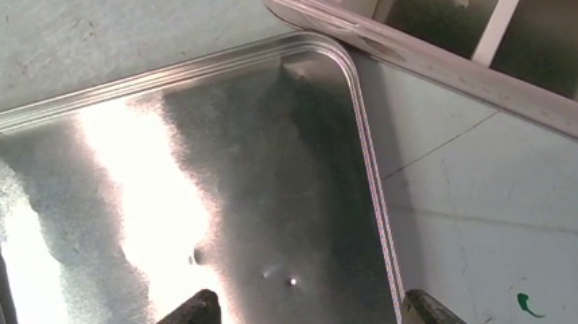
- How far forward, along the gripper's axis, is the tray at 165,184 from the tips of the jaws? Give it in centimetres. Answer in JSON.
- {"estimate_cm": 8.6}
- I'm aiming for the tray at 165,184: left or right from here? Answer in JSON.
- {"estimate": "left"}
